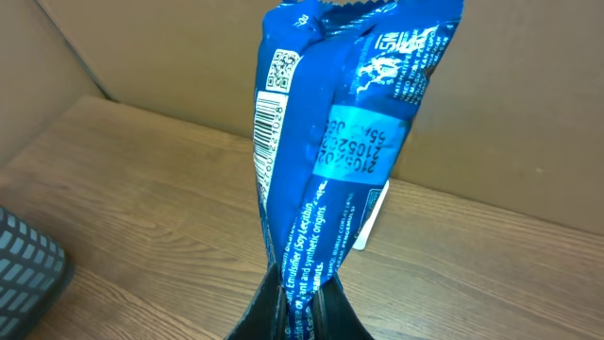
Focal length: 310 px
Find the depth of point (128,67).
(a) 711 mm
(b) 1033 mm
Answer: (a) 711 mm
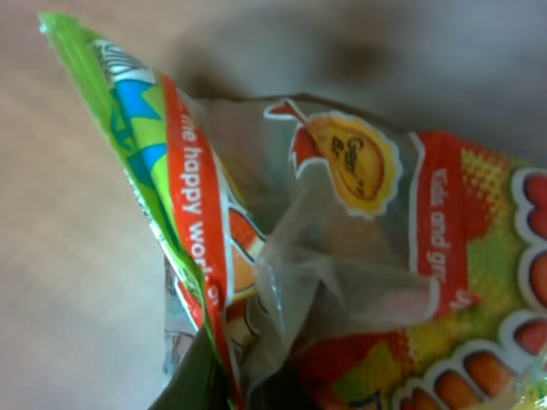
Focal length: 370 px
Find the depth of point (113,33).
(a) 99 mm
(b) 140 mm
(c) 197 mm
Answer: (a) 99 mm
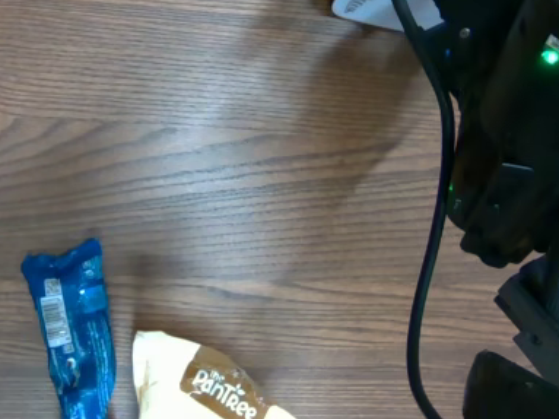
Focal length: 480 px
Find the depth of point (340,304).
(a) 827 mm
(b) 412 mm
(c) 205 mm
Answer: (b) 412 mm
